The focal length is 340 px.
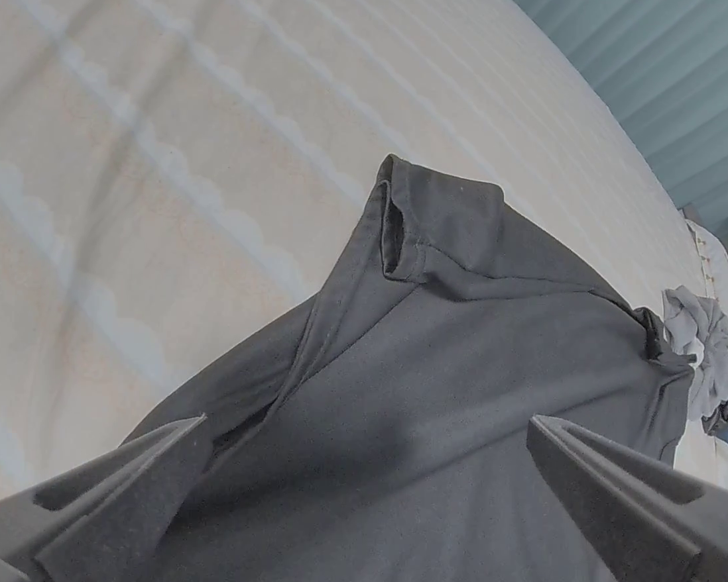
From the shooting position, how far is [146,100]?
0.162 metres

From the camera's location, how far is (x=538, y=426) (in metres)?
0.088

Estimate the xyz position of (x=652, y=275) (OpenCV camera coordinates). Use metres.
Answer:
(0.522, -0.018, 0.509)

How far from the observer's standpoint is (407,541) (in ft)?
0.519

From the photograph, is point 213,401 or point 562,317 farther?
point 562,317

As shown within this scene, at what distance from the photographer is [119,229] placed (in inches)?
5.57

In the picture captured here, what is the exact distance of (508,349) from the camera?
23.9cm

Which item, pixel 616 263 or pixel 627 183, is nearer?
pixel 616 263

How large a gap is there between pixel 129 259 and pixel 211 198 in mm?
53

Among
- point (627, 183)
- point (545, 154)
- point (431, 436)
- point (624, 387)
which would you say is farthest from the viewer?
point (627, 183)

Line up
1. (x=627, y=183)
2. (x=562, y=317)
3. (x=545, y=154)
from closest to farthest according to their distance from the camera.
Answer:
1. (x=562, y=317)
2. (x=545, y=154)
3. (x=627, y=183)

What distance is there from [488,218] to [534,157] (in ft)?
0.746

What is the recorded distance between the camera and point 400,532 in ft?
0.518

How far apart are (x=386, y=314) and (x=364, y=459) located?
0.080 metres

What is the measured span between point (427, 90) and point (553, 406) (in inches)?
12.28

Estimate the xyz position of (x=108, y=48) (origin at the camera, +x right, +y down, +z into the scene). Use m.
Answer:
(-0.165, -0.151, 0.155)

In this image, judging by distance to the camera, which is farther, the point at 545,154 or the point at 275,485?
the point at 545,154

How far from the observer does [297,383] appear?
0.156 meters

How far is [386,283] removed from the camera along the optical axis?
0.640 ft

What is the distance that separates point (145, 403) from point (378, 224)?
156 mm

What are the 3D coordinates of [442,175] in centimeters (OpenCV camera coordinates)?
(5.7, -8.3, 23.8)

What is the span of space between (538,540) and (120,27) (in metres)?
0.460

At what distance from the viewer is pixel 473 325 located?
0.749ft
